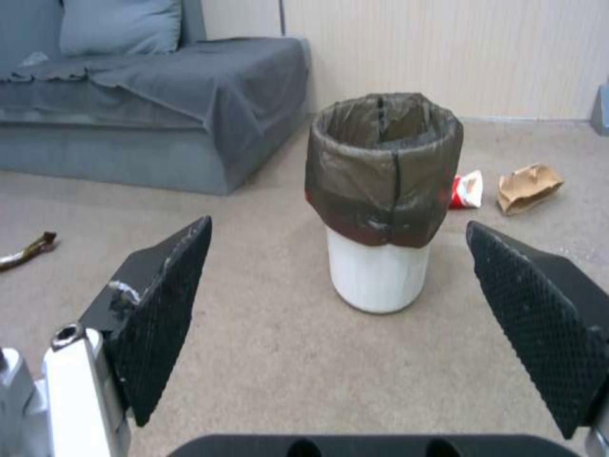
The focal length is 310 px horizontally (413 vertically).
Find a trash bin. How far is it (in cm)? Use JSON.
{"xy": [381, 202], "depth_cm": 48.4}
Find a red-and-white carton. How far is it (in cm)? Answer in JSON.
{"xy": [466, 188], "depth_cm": 85.4}
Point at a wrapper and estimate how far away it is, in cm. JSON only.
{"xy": [25, 249], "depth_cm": 84.5}
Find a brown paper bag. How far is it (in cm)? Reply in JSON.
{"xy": [528, 186], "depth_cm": 84.2}
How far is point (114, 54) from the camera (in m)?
1.433
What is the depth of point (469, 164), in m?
1.072
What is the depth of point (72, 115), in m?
1.097
